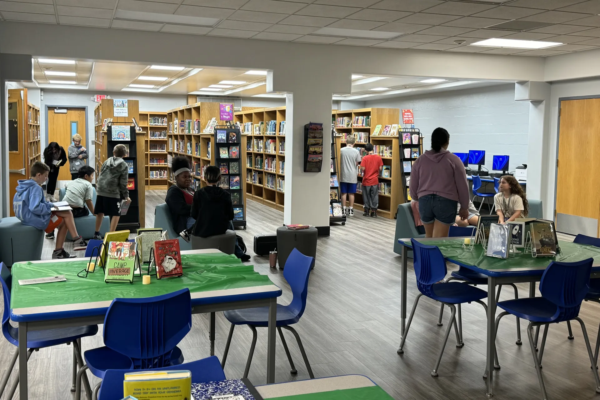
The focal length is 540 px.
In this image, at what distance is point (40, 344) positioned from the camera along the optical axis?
2904mm

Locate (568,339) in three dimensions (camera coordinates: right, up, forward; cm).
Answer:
(224, -116, 449)

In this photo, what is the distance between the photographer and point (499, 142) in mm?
13352

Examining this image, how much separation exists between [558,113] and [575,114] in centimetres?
36

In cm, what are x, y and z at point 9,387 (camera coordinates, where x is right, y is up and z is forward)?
(-184, -118, 340)

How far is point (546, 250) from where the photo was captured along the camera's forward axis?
13.2ft

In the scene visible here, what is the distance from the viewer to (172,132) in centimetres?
1509

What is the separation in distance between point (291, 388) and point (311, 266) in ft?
5.37

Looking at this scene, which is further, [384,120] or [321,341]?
[384,120]

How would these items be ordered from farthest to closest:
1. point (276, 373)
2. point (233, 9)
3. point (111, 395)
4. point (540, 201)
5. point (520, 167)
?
point (520, 167), point (540, 201), point (233, 9), point (276, 373), point (111, 395)

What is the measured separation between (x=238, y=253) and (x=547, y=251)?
3.43 metres

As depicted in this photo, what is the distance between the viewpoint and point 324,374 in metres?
3.67

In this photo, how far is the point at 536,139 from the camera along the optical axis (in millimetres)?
9961

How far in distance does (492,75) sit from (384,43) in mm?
2292

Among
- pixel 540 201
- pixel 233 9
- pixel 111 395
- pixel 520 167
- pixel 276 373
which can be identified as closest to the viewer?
pixel 111 395

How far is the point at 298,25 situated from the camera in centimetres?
708

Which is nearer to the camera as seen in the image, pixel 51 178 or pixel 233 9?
pixel 233 9

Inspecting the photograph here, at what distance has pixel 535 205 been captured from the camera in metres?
7.66

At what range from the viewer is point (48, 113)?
1777cm

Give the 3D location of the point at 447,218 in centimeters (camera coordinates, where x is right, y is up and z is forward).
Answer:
(154, -20, 561)

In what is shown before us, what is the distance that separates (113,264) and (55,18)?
16.1 ft

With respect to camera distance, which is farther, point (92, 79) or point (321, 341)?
point (92, 79)

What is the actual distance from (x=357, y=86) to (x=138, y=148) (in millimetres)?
7818
